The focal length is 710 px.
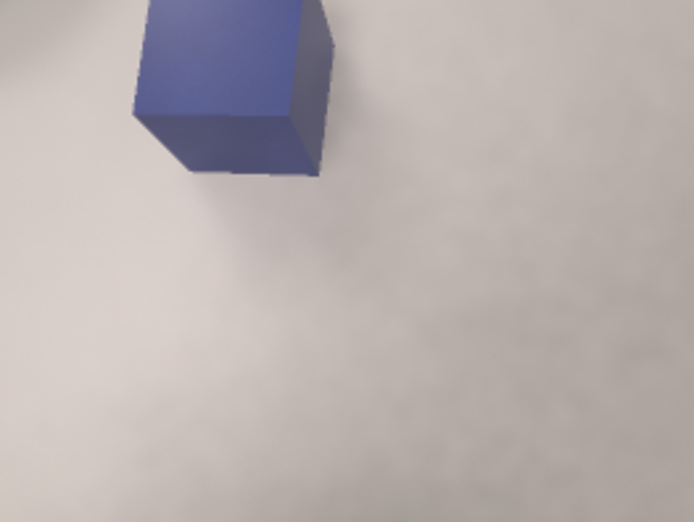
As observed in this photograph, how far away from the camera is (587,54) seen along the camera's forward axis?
0.182 metres

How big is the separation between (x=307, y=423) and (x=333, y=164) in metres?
0.066

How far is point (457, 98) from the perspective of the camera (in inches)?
7.25

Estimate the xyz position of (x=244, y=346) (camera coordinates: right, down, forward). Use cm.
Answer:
(-2.6, 2.2, 17.7)

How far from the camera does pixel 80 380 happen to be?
18.1cm

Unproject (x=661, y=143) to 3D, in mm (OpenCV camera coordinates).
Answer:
(72, -26, 174)

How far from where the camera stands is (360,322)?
174 mm

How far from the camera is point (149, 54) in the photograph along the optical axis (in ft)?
0.521

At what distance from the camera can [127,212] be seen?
190 mm

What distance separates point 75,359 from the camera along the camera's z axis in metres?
0.182

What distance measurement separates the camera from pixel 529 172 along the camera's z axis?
17.7 cm
